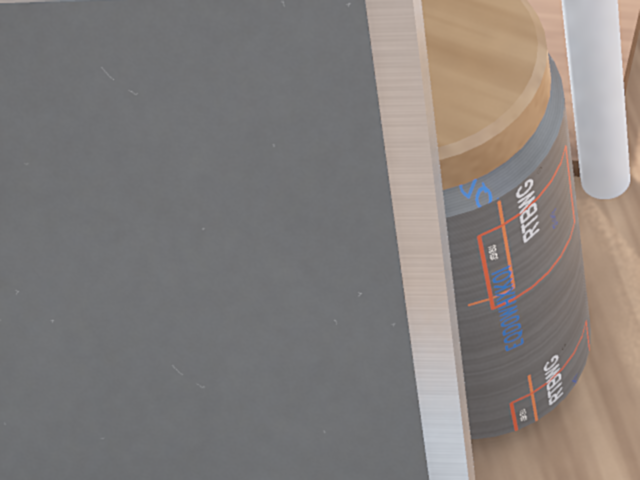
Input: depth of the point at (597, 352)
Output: 50.7 cm
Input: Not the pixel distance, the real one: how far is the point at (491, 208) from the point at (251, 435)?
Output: 7.7 cm
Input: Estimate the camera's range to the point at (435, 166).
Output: 35.1 cm
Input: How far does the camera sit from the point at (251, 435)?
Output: 40.0 cm
